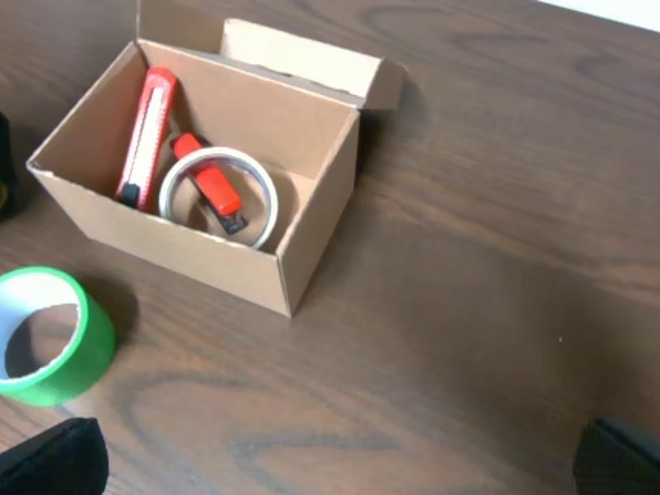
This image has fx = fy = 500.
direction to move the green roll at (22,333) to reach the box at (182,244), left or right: right
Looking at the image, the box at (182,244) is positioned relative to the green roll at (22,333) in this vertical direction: up.
